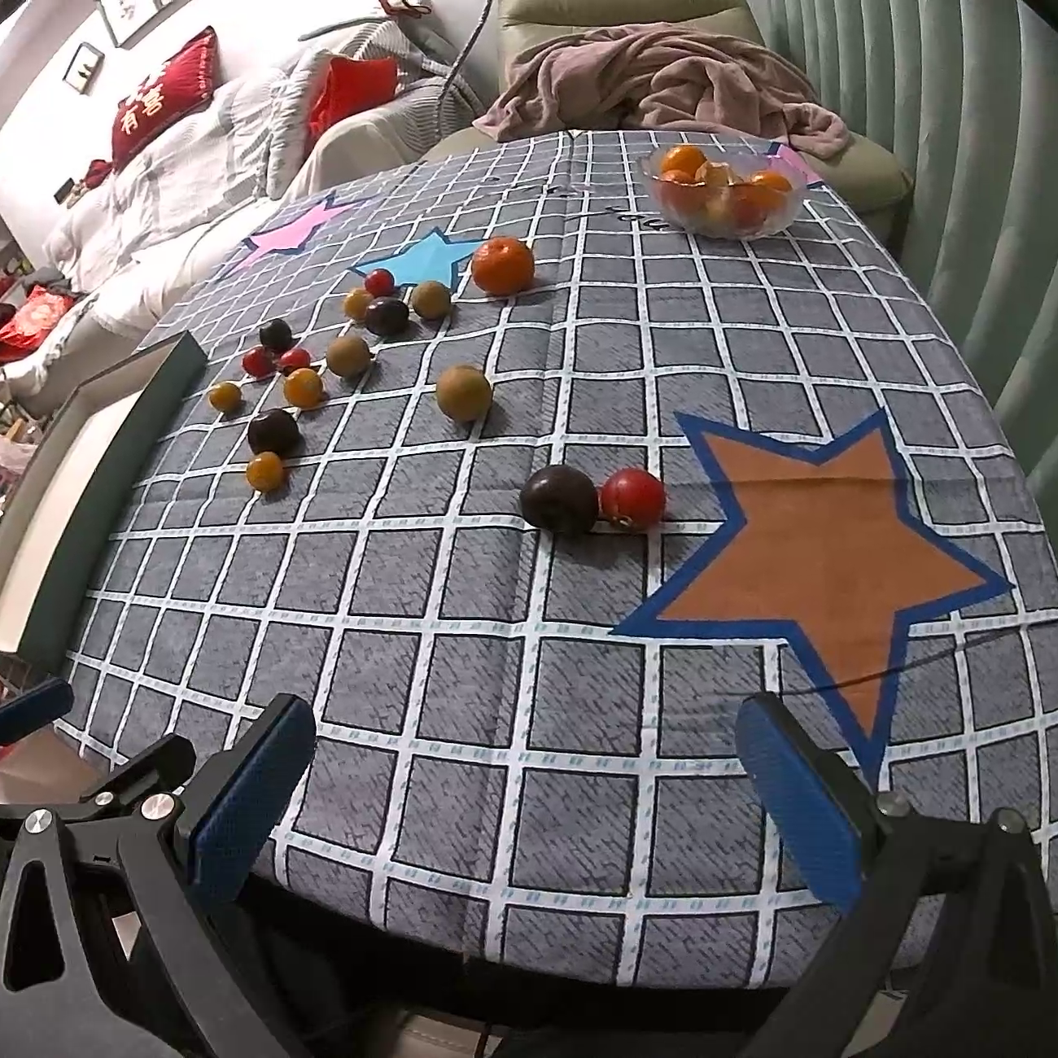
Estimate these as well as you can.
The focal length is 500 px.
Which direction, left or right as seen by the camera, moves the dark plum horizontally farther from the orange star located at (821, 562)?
Left

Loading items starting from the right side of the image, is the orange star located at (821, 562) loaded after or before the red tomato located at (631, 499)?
Before

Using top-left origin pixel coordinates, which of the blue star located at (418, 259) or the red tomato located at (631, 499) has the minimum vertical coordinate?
The blue star

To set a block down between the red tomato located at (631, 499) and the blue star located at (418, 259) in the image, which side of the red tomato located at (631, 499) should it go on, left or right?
Left

